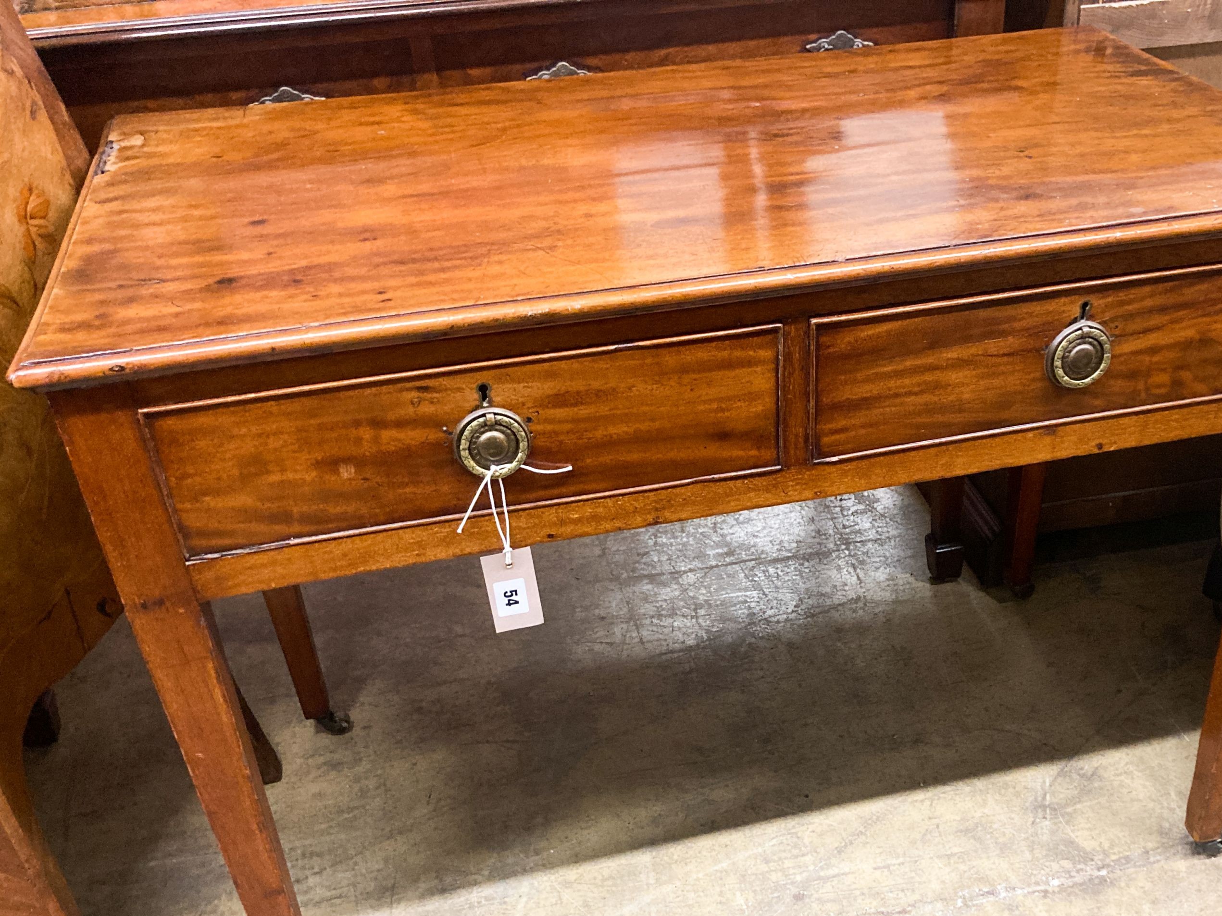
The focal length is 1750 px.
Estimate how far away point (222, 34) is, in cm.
157.2
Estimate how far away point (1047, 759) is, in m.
1.838
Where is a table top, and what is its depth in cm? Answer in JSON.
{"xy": [646, 191], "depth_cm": 136.9}
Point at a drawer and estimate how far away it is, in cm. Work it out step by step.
Location: (420, 413)
Endpoints: (165, 477), (775, 395)
Apparent size = √((775 - 165)² + (477 - 395)²) = 615 px
Physical size ≈ 44.6 cm
Depth = focal length · physical size / apparent size = 1750 · 44.6 / 615 = 126.9 cm
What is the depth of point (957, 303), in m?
1.305
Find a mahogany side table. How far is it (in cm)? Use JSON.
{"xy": [687, 333], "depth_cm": 126.7}
